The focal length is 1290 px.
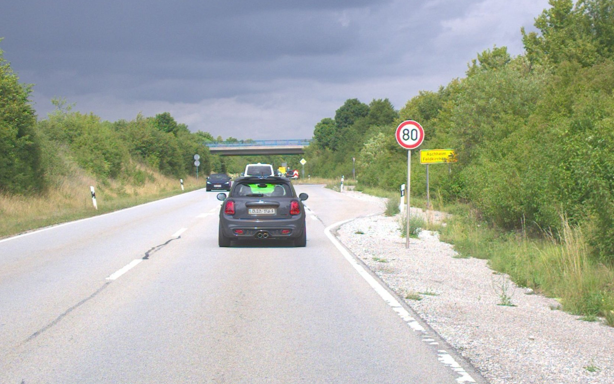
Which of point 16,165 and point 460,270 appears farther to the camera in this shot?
point 16,165

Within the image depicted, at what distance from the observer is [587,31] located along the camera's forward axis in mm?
49482

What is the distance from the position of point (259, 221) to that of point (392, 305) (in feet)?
32.5

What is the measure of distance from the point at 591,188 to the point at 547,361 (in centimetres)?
1317

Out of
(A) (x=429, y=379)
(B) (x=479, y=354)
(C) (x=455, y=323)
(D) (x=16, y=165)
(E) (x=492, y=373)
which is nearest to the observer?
(A) (x=429, y=379)

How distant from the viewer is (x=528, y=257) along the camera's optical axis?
2303cm

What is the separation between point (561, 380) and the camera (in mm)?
9939

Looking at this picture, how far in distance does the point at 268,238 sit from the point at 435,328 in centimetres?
1192

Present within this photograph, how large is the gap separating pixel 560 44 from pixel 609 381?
135 feet

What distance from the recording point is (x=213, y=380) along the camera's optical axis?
31.2 ft

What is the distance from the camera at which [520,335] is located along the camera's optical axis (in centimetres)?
1258

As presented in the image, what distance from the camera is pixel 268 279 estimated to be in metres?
18.1

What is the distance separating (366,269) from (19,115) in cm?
3507

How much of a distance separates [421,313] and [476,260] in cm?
1097

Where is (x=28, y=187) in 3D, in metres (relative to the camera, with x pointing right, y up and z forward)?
(-11.12, 0.18, 51.27)

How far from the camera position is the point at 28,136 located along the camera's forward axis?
173ft

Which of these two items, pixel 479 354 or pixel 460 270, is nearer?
pixel 479 354

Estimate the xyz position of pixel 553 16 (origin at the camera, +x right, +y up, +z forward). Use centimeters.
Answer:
(1016, 722, 5342)

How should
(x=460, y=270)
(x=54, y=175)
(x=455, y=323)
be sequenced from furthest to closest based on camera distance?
1. (x=54, y=175)
2. (x=460, y=270)
3. (x=455, y=323)

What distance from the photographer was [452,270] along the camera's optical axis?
21.3 metres

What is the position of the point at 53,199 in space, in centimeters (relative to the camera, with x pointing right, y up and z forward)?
(-1021, -31, 5185)

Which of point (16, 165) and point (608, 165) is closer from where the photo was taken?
point (608, 165)

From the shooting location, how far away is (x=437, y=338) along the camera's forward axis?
11669 mm
